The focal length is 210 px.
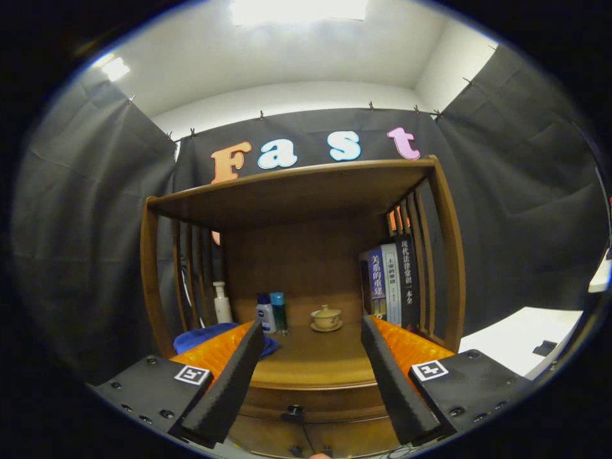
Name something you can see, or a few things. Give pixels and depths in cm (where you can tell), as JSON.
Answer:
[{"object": "drawer", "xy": [313, 405]}, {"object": "wooden cabinet", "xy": [307, 255], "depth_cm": 66.8}, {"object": "white pump bottle", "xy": [222, 303], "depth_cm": 55.4}, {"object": "lidded tea cup", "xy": [326, 317], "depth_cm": 52.0}, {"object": "blue cloth", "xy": [199, 338], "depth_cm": 35.8}]

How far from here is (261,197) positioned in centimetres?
42.7

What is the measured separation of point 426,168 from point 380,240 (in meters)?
0.361

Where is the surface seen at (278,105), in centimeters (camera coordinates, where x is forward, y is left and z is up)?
(160.2, 26.0, 132.0)

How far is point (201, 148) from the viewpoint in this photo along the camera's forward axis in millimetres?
1301

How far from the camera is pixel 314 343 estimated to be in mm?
463

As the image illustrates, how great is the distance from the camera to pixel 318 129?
1.184m

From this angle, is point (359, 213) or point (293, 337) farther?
point (359, 213)

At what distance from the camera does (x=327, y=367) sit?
0.319 m

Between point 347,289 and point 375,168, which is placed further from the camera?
point 347,289

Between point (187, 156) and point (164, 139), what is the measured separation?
30.4 cm

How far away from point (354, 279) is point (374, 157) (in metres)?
0.830

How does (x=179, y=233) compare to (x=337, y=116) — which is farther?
(x=337, y=116)

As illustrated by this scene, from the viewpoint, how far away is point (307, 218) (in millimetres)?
637

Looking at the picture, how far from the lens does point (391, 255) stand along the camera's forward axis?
44.5 cm

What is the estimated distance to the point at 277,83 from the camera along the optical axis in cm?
172.6

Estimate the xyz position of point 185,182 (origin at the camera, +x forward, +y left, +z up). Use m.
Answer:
(1.259, 0.841, 0.383)

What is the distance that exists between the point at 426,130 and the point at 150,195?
6.220 ft
